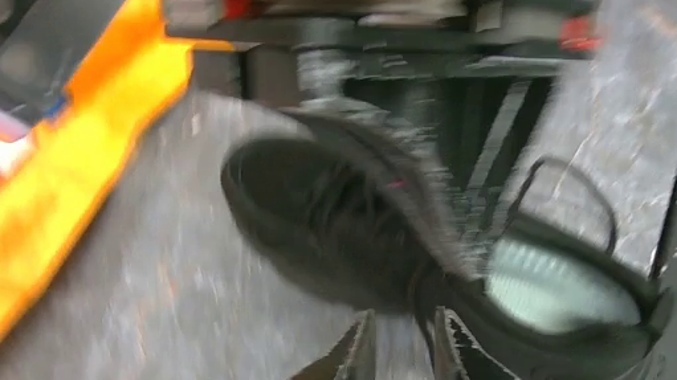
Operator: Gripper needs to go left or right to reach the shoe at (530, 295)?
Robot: Confirmed: right.
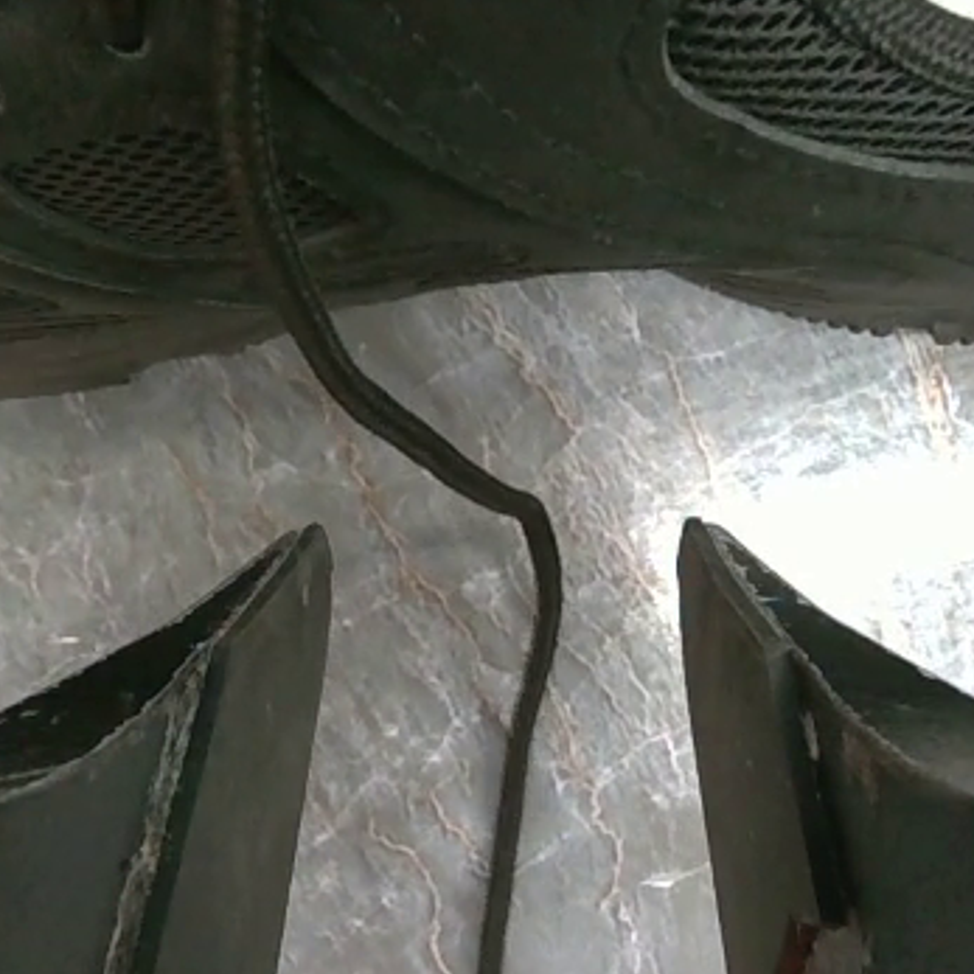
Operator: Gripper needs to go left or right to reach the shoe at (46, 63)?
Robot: Confirmed: left.
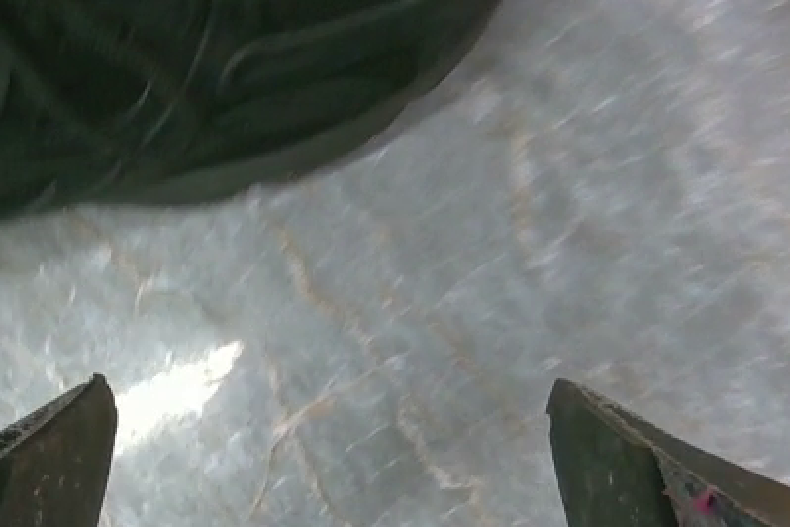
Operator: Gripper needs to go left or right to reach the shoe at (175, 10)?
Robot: Confirmed: left.
